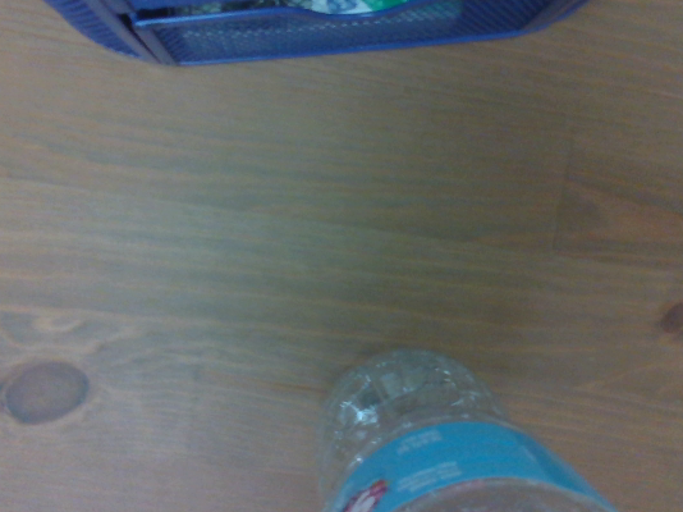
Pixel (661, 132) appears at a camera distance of 0.28 meters.
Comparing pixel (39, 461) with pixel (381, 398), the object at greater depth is pixel (39, 461).
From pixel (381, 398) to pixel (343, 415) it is 0.02 meters.
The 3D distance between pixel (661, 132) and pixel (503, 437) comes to 0.15 meters.
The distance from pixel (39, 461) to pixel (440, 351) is 0.14 meters.
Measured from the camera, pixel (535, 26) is 0.26 meters away.
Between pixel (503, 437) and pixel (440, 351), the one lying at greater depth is pixel (440, 351).
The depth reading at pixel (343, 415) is 0.24 meters.
